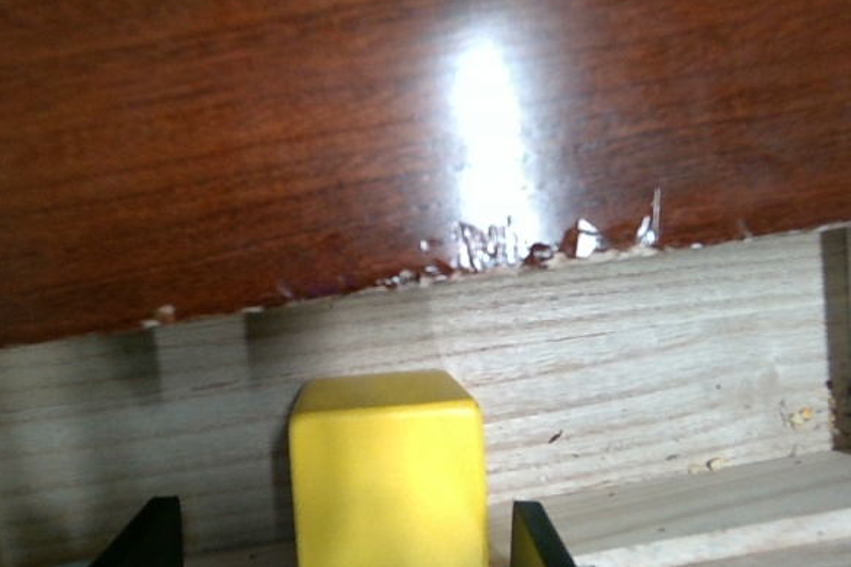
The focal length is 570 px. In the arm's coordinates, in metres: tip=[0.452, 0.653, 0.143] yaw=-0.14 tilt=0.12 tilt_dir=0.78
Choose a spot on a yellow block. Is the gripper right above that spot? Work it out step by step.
Yellow block: pixel (387, 481)
Where the gripper would land: (352, 515)
Error right in the picture ≈ 0.009 m
Error up in the picture ≈ 0.015 m
Picture right, in the arm's axes = (cos(yaw), sin(yaw)) = (cos(-0.14), sin(-0.14)) = (0.990, -0.140)
Picture up, in the arm's axes = (-sin(yaw), cos(yaw)) = (0.140, 0.990)
Move = error right × picture right + error up × picture up = 0.009 × (0.990, -0.140) + 0.015 × (0.140, 0.990) = (0.011, 0.014) m
Target = tip + move = (0.452, 0.653) + (0.011, 0.014) = (0.463, 0.667) m
Distance to move = √(0.011² + 0.014²) = 0.018 m
Lined up (within 0.02 m)? 0.018 < 0.02, so yes
